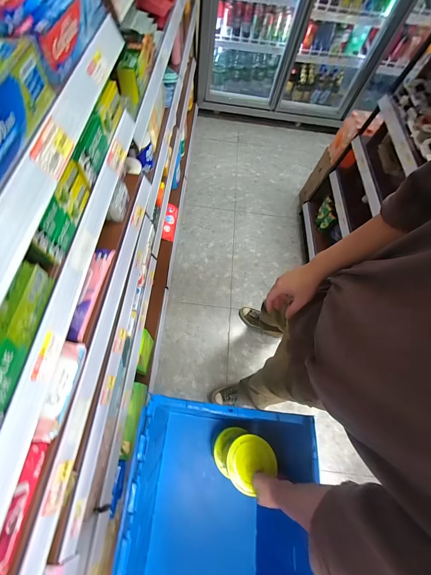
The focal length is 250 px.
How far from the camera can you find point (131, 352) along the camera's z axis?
3.181 feet

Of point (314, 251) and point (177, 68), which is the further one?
point (314, 251)

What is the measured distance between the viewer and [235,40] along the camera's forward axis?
2132 millimetres

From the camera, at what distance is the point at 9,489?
28.9 centimetres

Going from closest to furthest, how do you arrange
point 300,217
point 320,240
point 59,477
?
point 59,477 → point 320,240 → point 300,217

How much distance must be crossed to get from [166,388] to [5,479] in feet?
3.77

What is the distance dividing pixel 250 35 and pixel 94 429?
2.94 m

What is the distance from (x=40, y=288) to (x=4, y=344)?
8.3cm

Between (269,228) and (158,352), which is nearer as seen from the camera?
(158,352)

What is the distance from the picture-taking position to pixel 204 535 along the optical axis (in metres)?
0.83

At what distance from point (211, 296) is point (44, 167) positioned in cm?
145.8

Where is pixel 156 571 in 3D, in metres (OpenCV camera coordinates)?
(-0.182, 0.848, 0.742)

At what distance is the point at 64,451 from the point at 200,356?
113.2cm

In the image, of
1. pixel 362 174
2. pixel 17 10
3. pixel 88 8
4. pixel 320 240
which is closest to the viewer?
pixel 17 10

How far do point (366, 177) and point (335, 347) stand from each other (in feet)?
4.51

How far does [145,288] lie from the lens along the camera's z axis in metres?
1.05

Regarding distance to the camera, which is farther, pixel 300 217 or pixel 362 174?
pixel 300 217

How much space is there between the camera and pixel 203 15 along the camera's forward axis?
1.92 meters

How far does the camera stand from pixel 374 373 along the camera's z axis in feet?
1.07

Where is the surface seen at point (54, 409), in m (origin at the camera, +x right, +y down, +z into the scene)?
(-0.273, 0.207, 0.402)

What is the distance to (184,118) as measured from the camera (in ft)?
5.86

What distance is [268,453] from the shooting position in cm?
69.7

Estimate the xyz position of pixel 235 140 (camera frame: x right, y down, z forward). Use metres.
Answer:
(0.178, -1.432, 2.473)
